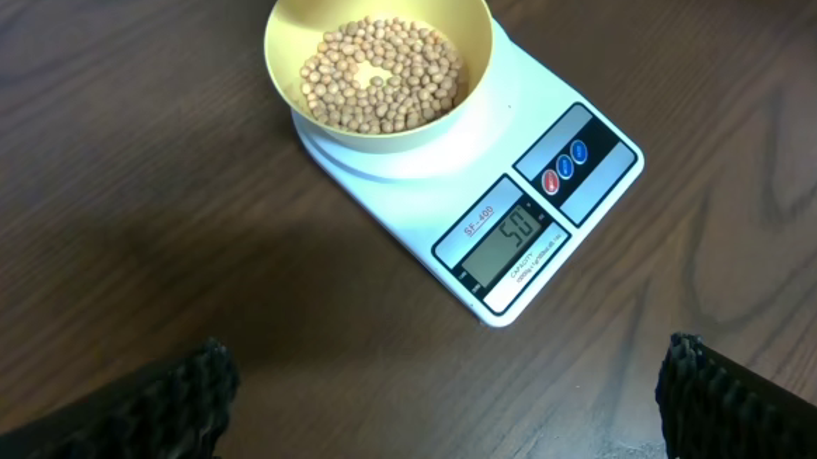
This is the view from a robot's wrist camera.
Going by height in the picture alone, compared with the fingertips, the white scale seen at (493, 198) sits higher.
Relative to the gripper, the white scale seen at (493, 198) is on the right.
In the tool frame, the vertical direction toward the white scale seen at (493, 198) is down.
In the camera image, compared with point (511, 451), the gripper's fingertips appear higher.
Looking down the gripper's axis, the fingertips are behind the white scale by 0.18 metres.
